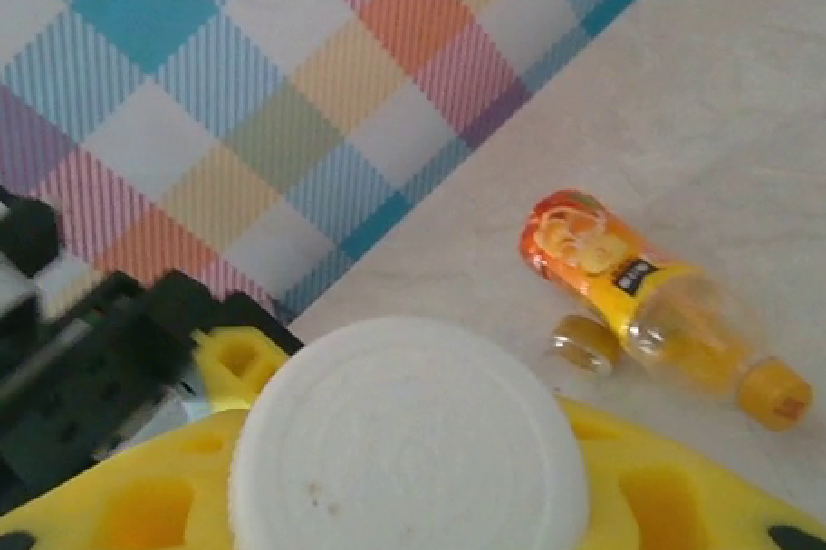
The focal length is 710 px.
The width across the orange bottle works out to 6.1 centimetres.
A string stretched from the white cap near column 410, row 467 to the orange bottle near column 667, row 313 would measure 36.2 centimetres.
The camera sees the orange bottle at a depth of 38.4 centimetres.
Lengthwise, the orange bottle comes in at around 19.7 centimetres.
